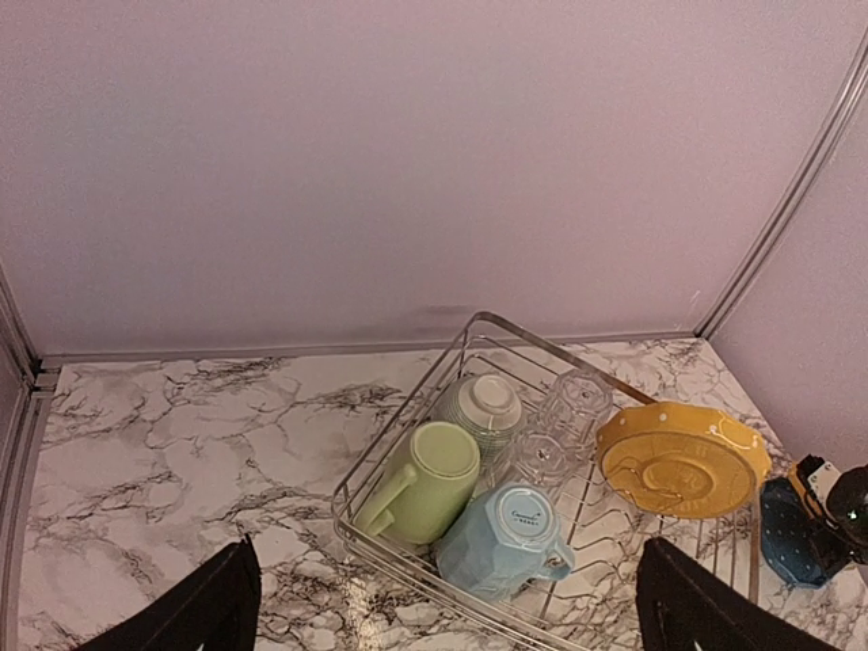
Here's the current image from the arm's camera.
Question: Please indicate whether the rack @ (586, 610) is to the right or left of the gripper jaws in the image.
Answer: right

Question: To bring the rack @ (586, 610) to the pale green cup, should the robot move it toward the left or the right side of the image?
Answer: left

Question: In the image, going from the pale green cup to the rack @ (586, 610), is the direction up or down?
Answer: down

